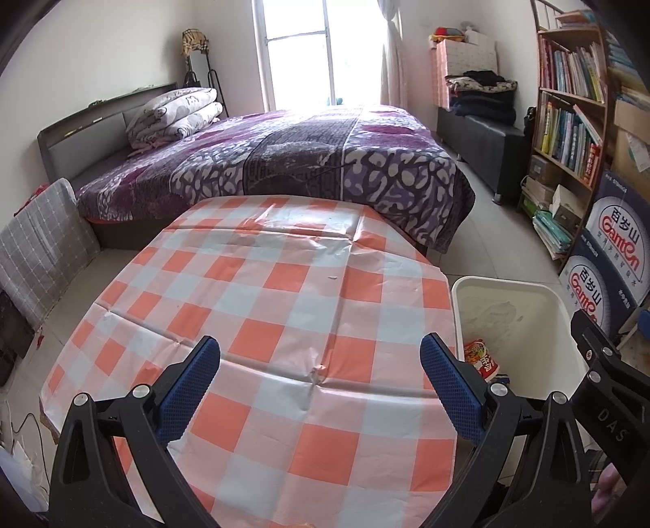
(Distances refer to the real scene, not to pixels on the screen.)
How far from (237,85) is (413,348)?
295.4 cm

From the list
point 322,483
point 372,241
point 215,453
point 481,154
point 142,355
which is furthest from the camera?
point 481,154

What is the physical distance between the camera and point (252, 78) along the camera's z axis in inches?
80.01

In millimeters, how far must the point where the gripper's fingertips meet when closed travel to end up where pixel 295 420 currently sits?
142

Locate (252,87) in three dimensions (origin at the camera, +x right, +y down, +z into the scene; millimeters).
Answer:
(-733, -1954, 2106)

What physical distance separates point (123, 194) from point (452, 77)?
2.13 metres

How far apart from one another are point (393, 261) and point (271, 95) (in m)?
2.68

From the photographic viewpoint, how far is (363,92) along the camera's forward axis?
2055 mm

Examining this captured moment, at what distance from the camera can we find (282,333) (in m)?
0.29

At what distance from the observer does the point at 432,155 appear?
1.702 feet

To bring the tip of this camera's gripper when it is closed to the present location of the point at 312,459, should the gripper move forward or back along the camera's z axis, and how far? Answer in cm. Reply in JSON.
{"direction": "forward", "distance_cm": 5.1}

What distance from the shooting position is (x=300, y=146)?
1.984ft

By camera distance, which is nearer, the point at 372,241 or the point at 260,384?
the point at 260,384

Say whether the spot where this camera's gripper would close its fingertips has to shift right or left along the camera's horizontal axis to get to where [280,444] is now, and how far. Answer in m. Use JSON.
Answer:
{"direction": "left", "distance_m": 0.037}

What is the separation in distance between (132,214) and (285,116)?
102.3 cm

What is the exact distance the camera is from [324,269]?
1.214ft

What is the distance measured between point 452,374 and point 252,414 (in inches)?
8.41

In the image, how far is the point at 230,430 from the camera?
0.20m

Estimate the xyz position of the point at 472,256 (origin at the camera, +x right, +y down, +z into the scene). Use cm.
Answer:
(53.1, -4.4, 75.9)

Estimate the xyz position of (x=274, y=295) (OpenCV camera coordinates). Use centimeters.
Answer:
(-6.4, 3.6, 34.3)

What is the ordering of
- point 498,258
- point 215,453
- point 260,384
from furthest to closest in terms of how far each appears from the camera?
point 498,258
point 260,384
point 215,453

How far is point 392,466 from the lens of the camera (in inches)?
6.60

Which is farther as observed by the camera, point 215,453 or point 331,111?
point 331,111

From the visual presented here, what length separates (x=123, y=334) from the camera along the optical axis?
11.58 inches

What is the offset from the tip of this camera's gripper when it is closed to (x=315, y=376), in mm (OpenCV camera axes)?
(-5, 79, 118)

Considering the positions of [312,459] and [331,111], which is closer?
[312,459]

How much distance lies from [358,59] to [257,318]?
8.655 feet
